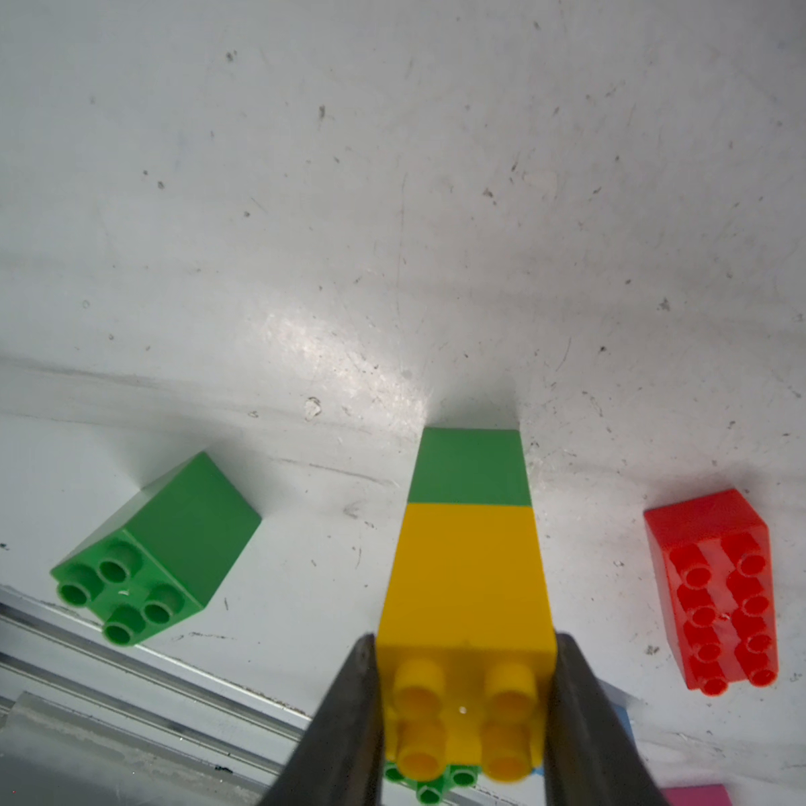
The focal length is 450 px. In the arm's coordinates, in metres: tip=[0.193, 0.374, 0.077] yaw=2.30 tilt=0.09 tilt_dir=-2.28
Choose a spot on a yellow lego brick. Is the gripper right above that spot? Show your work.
Yellow lego brick: pixel (467, 631)
Where the gripper would land: (470, 661)
Gap right in the picture ~ -0.001 m
Gap up in the picture ~ 0.010 m
Picture right, in the arm's axes = (cos(yaw), sin(yaw)) = (cos(2.30), sin(2.30)) = (-0.666, 0.746)
Picture up, in the arm's axes = (-sin(yaw), cos(yaw)) = (-0.746, -0.666)
Move = gap right * picture right + gap up * picture up = -0.001 * (-0.666, 0.746) + 0.010 * (-0.746, -0.666) = (-0.007, -0.007) m
Goal = tip + move = (0.193, 0.374) + (-0.007, -0.007) = (0.186, 0.367) m
Length of the move = sqrt((-0.007)**2 + (-0.007)**2) = 0.010 m
Lined up (within 0.02 m)? 0.010 < 0.02, so yes
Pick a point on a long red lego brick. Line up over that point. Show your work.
Long red lego brick: pixel (709, 535)
Where the gripper would land: (470, 661)
Gap right in the picture ~ 0.075 m
Gap up in the picture ~ -0.005 m (measured parallel to the ground, though from here the point appears above the landing spot)
Picture right, in the arm's axes = (cos(yaw), sin(yaw)) = (cos(2.30), sin(2.30)) = (-0.666, 0.746)
Picture up, in the arm's axes = (-sin(yaw), cos(yaw)) = (-0.746, -0.666)
Move = gap right * picture right + gap up * picture up = 0.075 * (-0.666, 0.746) + (-0.005) * (-0.746, -0.666) = (-0.046, 0.059) m
Goal = tip + move = (0.193, 0.374) + (-0.046, 0.059) = (0.147, 0.433) m
Length of the move = sqrt((-0.046)**2 + 0.059**2) = 0.075 m
Lined up to begin with (within 0.02 m)? 0.075 >= 0.02, so no
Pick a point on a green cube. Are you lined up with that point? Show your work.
Green cube: pixel (150, 566)
Where the gripper would land: (470, 661)
Gap right in the picture ~ -0.088 m
Gap up in the picture ~ -0.003 m
Picture right, in the arm's axes = (cos(yaw), sin(yaw)) = (cos(2.30), sin(2.30)) = (-0.666, 0.746)
Picture up, in the arm's axes = (-sin(yaw), cos(yaw)) = (-0.746, -0.666)
Move = gap right * picture right + gap up * picture up = -0.088 * (-0.666, 0.746) + (-0.003) * (-0.746, -0.666) = (0.061, -0.064) m
Goal = tip + move = (0.193, 0.374) + (0.061, -0.064) = (0.254, 0.310) m
Length of the move = sqrt(0.061**2 + (-0.064)**2) = 0.088 m
Lined up (within 0.02 m)? 0.088 >= 0.02, so no
